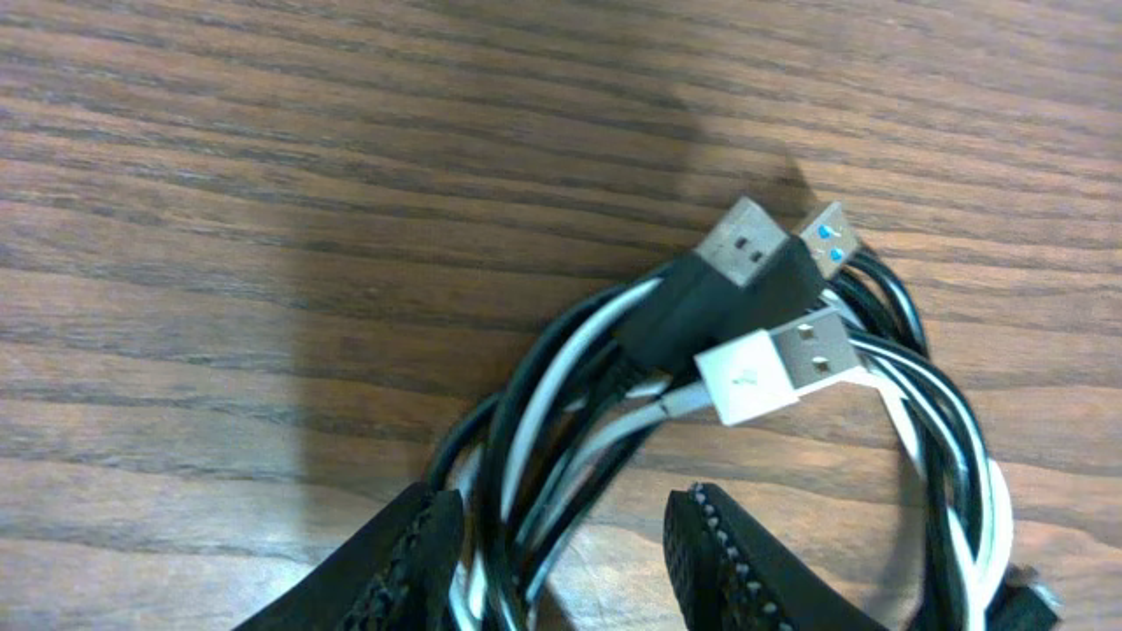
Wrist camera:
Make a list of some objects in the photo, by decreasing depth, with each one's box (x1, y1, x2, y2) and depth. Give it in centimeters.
1. black usb cable: [428, 198, 998, 629], 10.6 cm
2. white usb cable: [449, 279, 1013, 631], 9.8 cm

